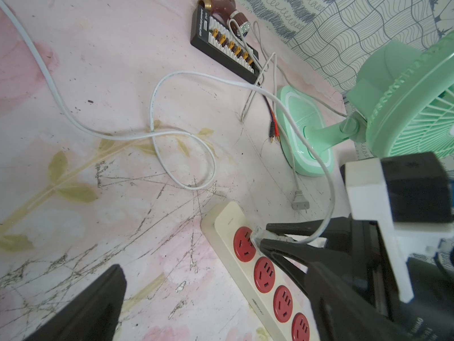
The left/right displacement of the green fan located at column 421, row 96 relative to the tool tip is 9.5 inches to the right.
The forward distance from the fingertips along the approach axis to the green fan located at column 421, row 96 is 6.7 inches.
Centering the tool tip on the plug located at column 300, row 203 calls for a sideways translation of 6.0 inches to the right.
The lateral offset of the power strip located at column 226, row 229 from the gripper fingertips is 0.5 inches to the right.
Moving straight along its axis, the tool tip reaches the level of the power strip located at column 226, row 229 after 4.0 inches.
The approach depth from the fingertips to the plug located at column 300, row 203 is about 8.6 inches.
